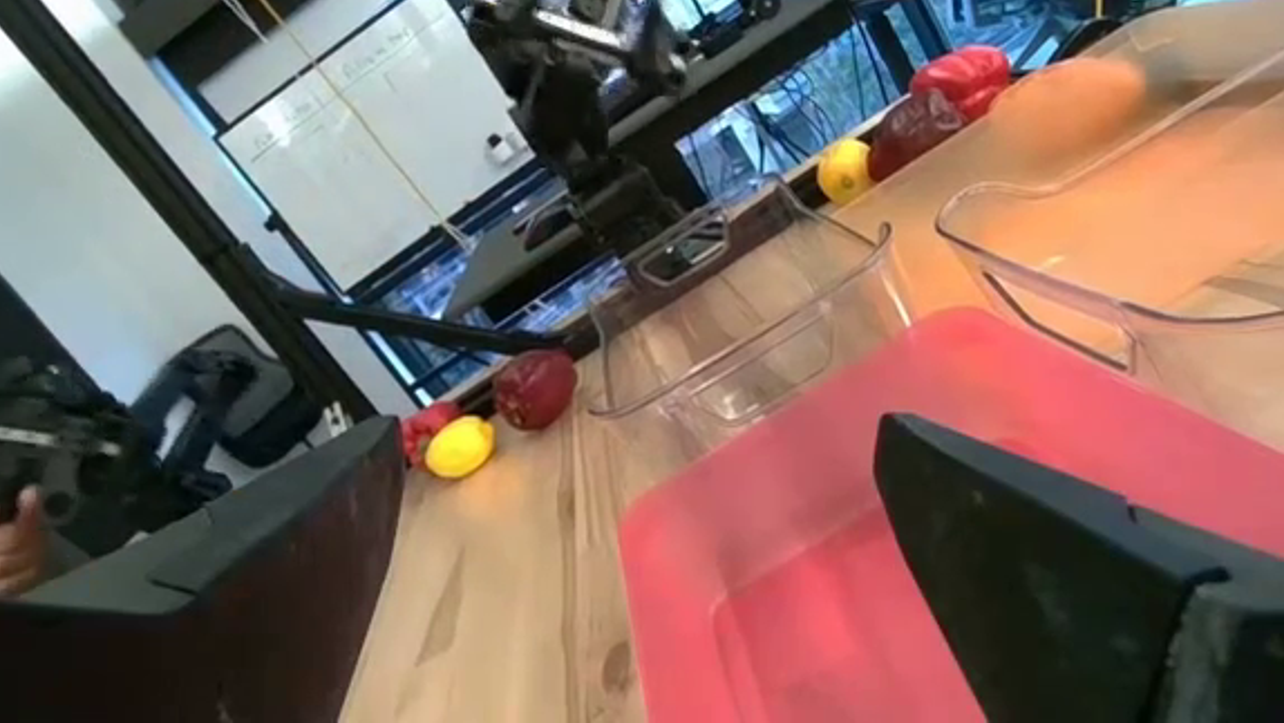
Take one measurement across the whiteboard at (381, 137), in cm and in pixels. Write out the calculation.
Real size ≈ 82.8 cm
Edge pixels: (325, 59), (440, 219)
Size in the image = sqrt((440 - 325)^2 + (219 - 59)^2) = 197 px
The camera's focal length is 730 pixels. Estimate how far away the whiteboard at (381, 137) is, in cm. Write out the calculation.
Depth = focal length * real size / size in the image = 730 * 82.8 / 197 = 306.8 cm
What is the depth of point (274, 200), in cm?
325.0
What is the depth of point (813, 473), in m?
0.34
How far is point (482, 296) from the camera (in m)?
1.11
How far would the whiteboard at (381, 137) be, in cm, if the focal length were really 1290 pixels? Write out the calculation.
Depth = focal length * real size / size in the image = 1290 * 82.8 / 197 = 542.2 cm
